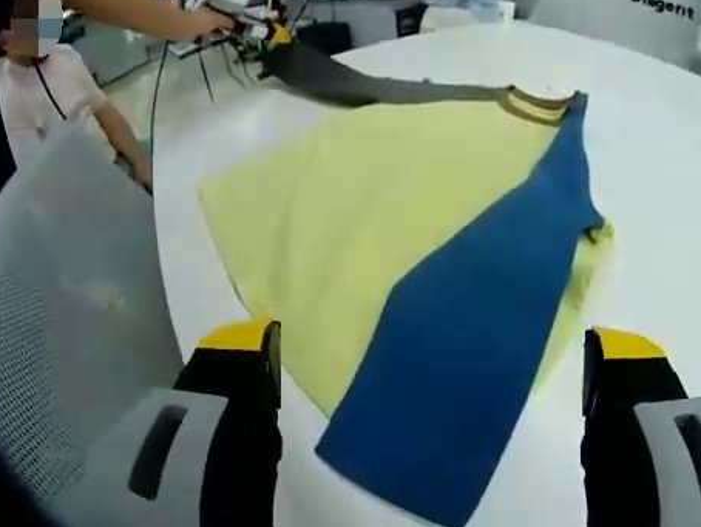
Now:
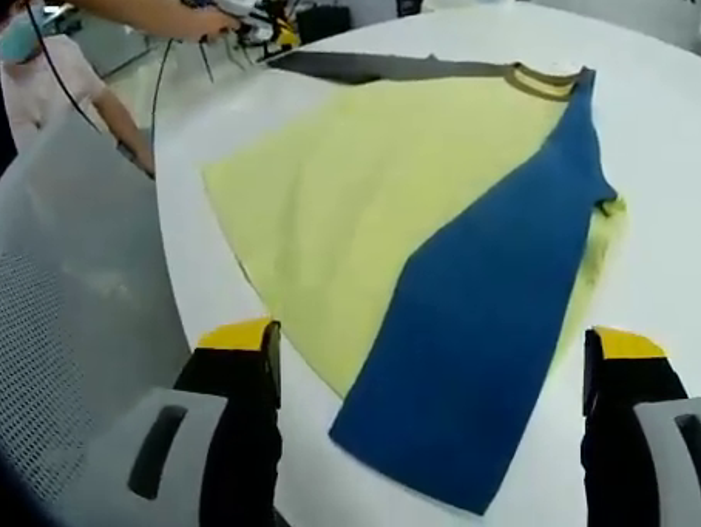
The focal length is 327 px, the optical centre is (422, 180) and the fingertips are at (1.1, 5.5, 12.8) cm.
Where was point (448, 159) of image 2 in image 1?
[439, 185]
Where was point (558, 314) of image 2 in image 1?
[541, 338]
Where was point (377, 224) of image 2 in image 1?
[367, 249]
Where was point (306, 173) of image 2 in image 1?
[300, 196]
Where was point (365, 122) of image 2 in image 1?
[359, 147]
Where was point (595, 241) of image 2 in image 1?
[579, 270]
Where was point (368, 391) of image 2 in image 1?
[354, 410]
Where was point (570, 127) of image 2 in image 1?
[560, 153]
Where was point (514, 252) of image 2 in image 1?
[500, 278]
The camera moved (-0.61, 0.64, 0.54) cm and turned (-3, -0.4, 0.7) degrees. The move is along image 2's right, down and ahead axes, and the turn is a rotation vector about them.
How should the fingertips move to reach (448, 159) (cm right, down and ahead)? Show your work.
Same point in image 1: (439, 185)
Lens distortion: small
With the camera's turn undone = (439, 185) rotated by (3, 0.4, -0.7) degrees = (441, 168)
Shift in y = 168 − 159 = 9 px, too small to triangulate
Depth ≈ 29.3 cm
Right of the camera = (x − centre x) × depth / focal length = (448 − 422) × 29.3 / 327 = 2.3 cm
Down from the camera = (y − centre y) × depth / focal length = (159 − 180) × 29.3 / 327 = -1.9 cm
Offset = (right, down, depth) − fingertips = (2.3, -1.9, 29.3) − (1.1, 5.5, 12.8) = (1.2, -7.4, 16.5) cm
Would the fingertips close on that exact spot? no
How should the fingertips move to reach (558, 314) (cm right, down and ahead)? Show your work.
Same point in image 1: (541, 338)
Lens distortion: too large to triangulate
Depth ≈ 17.1 cm
Right of the camera ≈ 8.1 cm
Down from the camera ≈ 8.0 cm
Offset = (right, down, depth) − fingertips = (8.1, 8.0, 17.1) − (1.1, 5.5, 12.8) = (7.0, 2.5, 4.3) cm
Would the fingertips close on that exact spot? no
